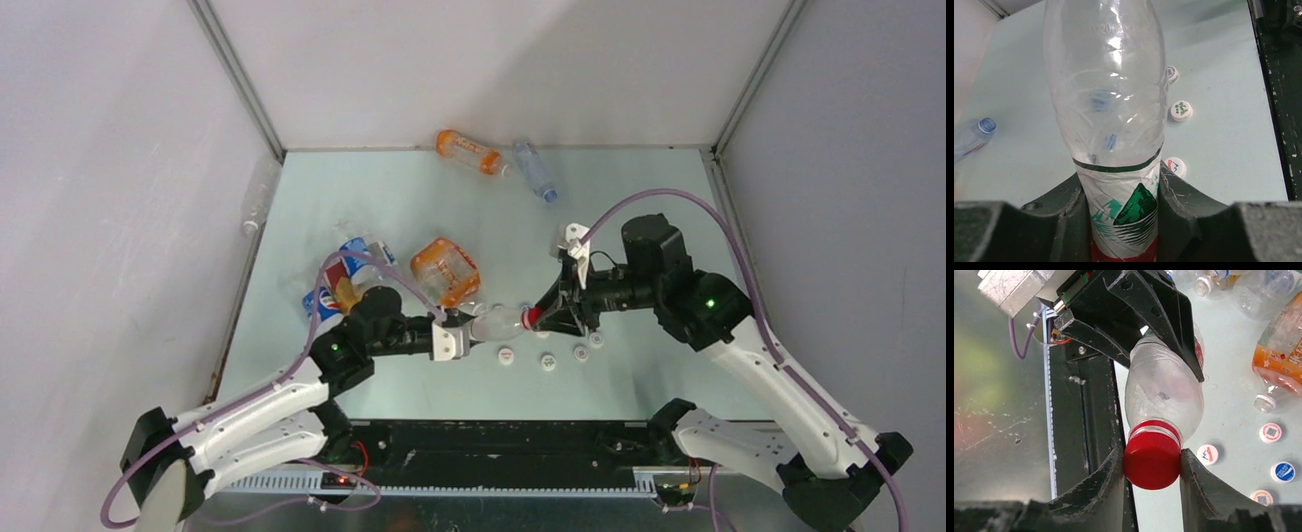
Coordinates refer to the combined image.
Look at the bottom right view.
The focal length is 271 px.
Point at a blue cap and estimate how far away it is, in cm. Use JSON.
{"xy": [1283, 471], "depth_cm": 37.2}
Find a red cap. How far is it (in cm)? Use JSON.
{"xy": [1152, 462], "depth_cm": 13.2}
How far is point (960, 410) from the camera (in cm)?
52.2
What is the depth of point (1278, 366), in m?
0.394
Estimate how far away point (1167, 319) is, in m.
0.209
